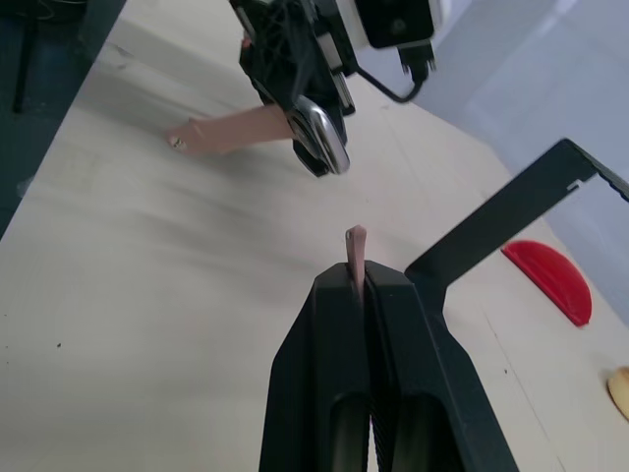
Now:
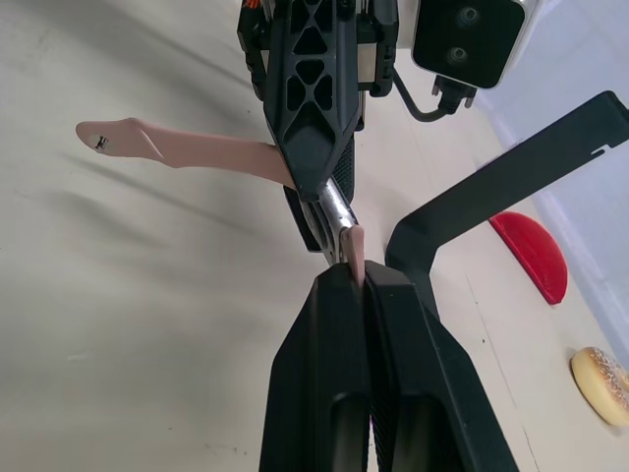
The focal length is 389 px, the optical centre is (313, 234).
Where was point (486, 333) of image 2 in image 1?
[508, 364]
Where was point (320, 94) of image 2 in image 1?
moved
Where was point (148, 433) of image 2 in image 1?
out of view
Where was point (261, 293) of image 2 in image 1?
hidden
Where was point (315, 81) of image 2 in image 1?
moved
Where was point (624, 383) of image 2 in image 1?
out of view
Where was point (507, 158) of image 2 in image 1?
[493, 202]
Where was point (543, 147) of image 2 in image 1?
[522, 189]
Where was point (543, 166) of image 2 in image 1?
[527, 205]
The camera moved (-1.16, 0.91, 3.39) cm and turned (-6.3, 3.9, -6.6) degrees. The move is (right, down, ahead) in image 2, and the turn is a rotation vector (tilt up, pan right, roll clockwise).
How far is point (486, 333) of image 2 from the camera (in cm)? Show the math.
In image 1: (508, 364)
Lens distortion: small
Without the rotation = (508, 364) rotated by (6.3, -3.9, 6.6) degrees = (458, 334)
Parallax in x = 458 - 486 = -28 px
Pixels from centre = 458 - 313 = 145 px
Depth = (focal length * move right - pixels from centre * move ahead) / parallax = (389 * (-1.16) - 145 * 3.39) / (-28) = (-451.24 - 491.55) / (-28) = -942.79 / (-28) = 33.7 cm
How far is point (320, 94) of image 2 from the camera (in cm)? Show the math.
In image 1: it moved, so can't triangulate
Depth by eye ~ 11.4 cm
